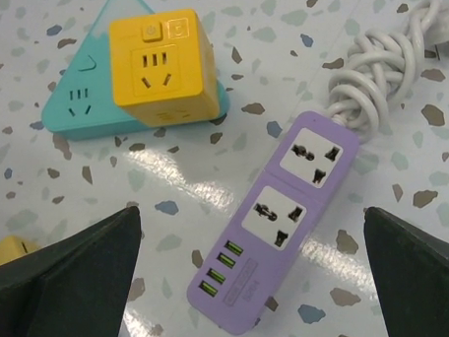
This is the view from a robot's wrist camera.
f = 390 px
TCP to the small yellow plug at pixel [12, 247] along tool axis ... 4.7 centimeters
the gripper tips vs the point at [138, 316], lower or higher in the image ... higher
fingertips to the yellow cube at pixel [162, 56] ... 14.2 centimeters
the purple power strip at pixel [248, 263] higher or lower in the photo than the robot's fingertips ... lower
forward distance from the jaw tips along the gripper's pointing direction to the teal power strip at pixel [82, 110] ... 15.2 centimeters
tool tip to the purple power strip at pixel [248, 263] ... 11.3 centimeters
